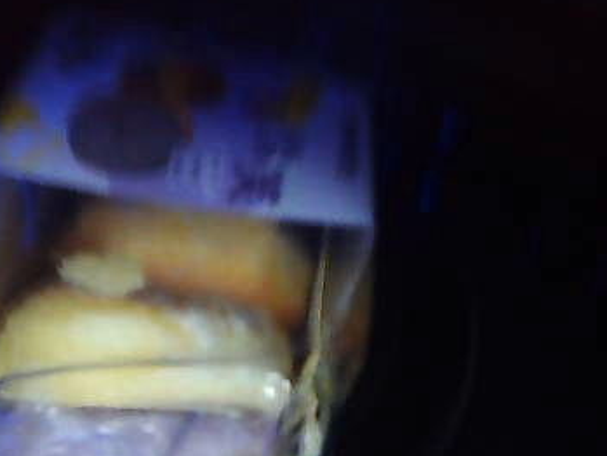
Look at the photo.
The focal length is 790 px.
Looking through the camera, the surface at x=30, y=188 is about 0.125 m away.
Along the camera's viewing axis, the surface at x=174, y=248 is 0.123 m out.
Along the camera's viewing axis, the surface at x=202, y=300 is 0.121 m out.
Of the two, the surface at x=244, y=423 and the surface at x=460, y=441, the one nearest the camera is the surface at x=244, y=423.
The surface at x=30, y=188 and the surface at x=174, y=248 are 0.024 m apart.
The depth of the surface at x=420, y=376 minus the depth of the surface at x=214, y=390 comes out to 0.082 m.
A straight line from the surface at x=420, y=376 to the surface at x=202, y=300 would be 0.092 m long.
